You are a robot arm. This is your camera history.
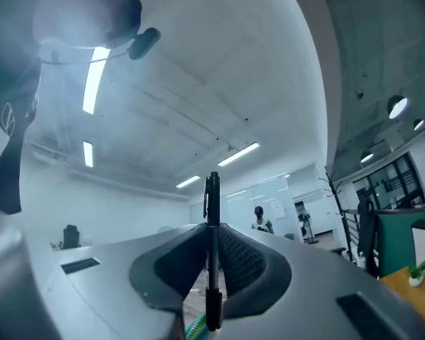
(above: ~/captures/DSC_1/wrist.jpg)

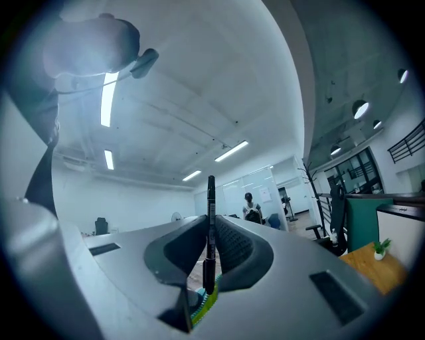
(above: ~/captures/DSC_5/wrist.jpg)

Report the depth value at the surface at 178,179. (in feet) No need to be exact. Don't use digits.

nineteen feet

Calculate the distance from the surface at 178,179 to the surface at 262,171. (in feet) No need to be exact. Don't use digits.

fifteen feet

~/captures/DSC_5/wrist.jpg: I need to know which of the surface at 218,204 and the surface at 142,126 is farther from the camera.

the surface at 218,204

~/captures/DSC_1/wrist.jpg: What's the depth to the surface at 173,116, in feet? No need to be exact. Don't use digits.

ten feet

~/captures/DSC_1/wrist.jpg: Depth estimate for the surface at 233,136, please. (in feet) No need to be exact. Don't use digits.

thirteen feet

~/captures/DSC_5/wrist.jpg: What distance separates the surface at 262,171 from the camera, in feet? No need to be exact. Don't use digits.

twelve feet

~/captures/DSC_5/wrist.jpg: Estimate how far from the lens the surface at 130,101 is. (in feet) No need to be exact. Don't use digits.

seven feet

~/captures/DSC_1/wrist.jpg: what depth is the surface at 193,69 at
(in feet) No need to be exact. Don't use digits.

seven feet

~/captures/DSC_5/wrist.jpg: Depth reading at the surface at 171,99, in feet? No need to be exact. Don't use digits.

seven feet

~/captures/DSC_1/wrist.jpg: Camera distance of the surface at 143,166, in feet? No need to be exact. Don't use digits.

sixteen feet

